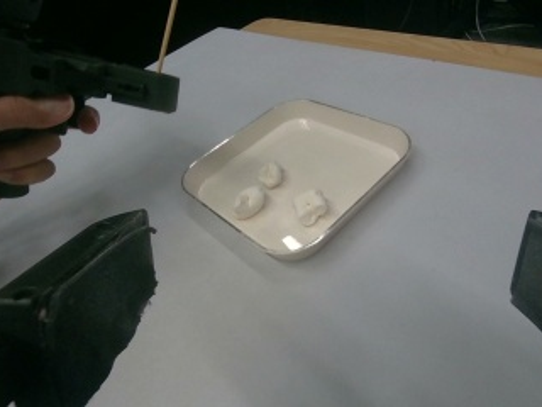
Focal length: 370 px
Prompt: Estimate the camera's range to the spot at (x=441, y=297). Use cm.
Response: 20.2 centimeters.

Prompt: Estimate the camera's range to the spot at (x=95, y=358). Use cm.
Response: 6.8 centimeters.

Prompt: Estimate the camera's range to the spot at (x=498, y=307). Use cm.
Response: 18.9 centimeters.

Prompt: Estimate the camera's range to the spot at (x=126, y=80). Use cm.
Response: 23.3 centimeters.

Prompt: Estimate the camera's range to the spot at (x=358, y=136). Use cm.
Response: 31.8 centimeters.

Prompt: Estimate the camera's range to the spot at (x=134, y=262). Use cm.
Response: 8.0 centimeters.

